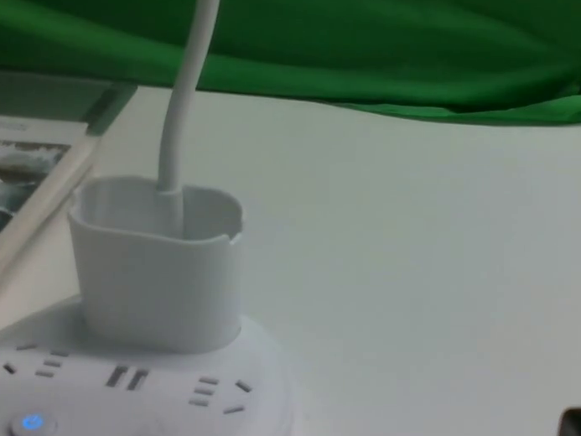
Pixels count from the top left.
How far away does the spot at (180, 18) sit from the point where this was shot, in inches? Roughly 25.8 inches from the viewpoint.
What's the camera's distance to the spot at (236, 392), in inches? Approximately 11.8 inches.
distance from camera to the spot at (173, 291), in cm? Close to 30.4 centimeters.
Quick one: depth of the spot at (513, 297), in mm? Depth: 413 millimeters.
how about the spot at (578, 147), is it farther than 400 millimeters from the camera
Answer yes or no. Yes
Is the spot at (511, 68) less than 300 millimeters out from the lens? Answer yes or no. No
